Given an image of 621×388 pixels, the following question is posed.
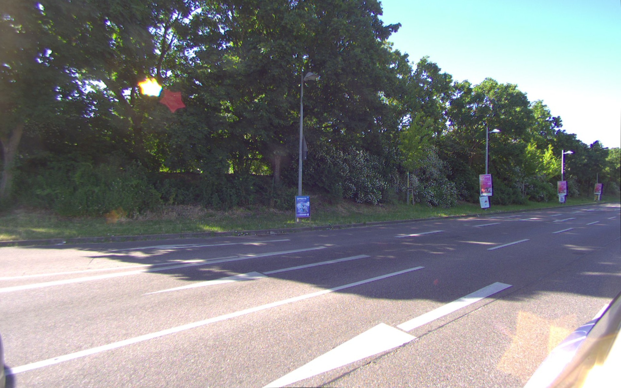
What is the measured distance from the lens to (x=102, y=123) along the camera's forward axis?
14.6 metres

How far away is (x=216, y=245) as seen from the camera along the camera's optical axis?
878cm

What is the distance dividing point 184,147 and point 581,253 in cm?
1296

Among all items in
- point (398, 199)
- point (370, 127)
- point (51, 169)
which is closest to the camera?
point (51, 169)

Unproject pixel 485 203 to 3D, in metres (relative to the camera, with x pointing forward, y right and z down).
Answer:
(24.72, 13.81, 1.00)

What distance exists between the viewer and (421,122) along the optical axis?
24563mm

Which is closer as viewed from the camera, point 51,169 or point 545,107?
point 51,169

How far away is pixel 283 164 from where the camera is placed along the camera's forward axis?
1896cm

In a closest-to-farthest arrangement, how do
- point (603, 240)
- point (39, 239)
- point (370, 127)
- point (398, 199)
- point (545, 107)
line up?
point (39, 239)
point (603, 240)
point (370, 127)
point (398, 199)
point (545, 107)

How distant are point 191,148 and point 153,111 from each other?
1.91 meters

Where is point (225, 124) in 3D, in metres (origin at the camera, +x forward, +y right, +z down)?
(13.00, -3.26, -2.58)

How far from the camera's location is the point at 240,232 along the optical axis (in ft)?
37.0

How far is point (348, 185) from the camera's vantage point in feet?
65.9

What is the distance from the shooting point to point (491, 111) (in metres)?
29.2

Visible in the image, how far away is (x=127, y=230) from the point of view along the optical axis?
1017 cm

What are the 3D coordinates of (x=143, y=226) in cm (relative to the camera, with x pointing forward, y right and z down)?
(1098, -557, 119)

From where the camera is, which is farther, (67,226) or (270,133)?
(270,133)

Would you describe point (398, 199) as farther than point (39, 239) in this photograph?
Yes

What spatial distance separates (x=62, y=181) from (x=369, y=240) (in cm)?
1147

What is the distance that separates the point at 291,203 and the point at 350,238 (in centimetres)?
598

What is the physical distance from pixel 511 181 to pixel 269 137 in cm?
3595

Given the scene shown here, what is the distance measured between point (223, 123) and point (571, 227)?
50.3 feet

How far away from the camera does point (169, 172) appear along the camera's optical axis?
16.2 meters
